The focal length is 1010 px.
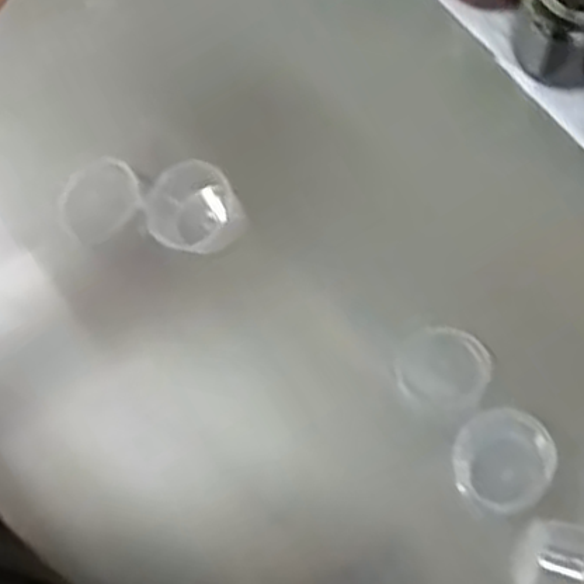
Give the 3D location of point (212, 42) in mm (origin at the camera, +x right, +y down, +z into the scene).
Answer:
(-55, -174, 699)

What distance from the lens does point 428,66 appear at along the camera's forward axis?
705mm

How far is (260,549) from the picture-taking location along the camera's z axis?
31.18 inches

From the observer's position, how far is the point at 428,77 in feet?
2.334

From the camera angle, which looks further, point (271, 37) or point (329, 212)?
point (329, 212)

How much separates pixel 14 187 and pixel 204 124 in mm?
159

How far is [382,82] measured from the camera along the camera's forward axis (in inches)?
28.18

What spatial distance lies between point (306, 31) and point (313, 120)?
6.8 cm

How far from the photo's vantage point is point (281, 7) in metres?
0.689

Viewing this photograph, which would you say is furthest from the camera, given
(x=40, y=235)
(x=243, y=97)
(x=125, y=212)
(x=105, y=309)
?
(x=105, y=309)

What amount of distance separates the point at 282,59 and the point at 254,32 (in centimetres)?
2.7

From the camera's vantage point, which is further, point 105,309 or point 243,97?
point 105,309

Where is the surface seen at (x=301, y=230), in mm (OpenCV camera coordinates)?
(7, -47, 779)

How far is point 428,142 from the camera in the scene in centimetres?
74.0

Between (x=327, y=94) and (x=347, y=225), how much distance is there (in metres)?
0.107

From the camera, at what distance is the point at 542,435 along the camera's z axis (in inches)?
20.97

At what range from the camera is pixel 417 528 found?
0.764 m

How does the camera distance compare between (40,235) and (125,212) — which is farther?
(40,235)

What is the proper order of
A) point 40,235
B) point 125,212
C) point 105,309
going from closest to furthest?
point 125,212 < point 40,235 < point 105,309

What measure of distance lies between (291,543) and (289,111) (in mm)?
328

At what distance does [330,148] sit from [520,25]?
0.190 m

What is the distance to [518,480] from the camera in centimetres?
53.2

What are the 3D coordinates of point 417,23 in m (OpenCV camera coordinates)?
(0.087, -0.186, 0.685)
